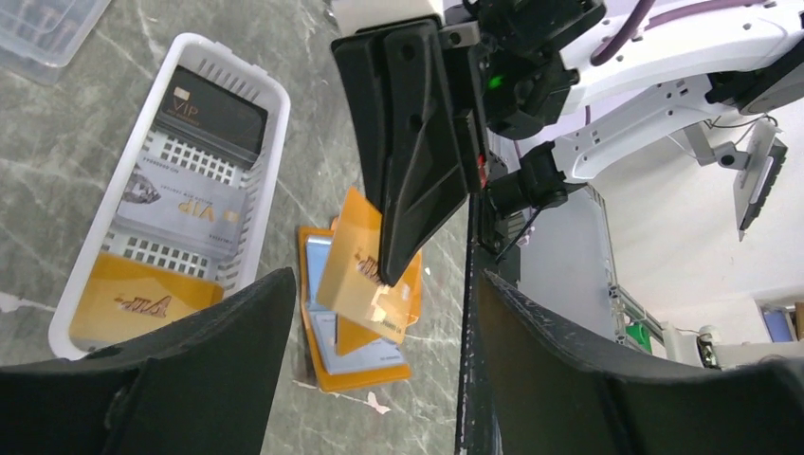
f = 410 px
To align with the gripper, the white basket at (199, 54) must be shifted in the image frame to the right.
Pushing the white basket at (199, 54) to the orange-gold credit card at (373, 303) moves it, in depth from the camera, closer
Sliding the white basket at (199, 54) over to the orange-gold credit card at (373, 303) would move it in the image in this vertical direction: down.
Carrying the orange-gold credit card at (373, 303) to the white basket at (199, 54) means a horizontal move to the left in the frame.
